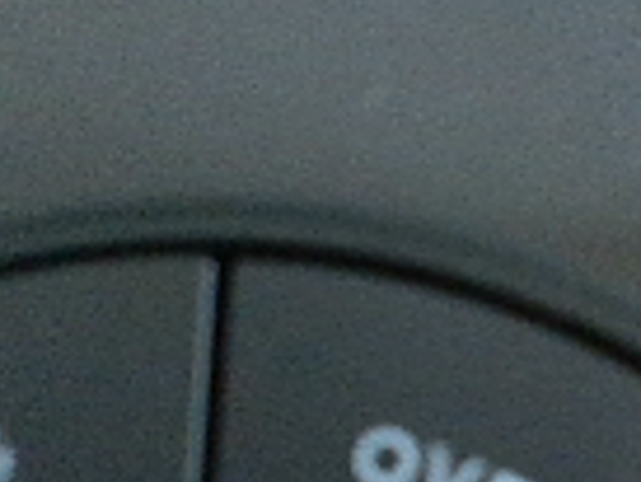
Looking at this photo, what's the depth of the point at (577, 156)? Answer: 0.055 meters
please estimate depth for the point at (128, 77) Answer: 0.058 meters
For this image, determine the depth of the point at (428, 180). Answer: 0.056 meters
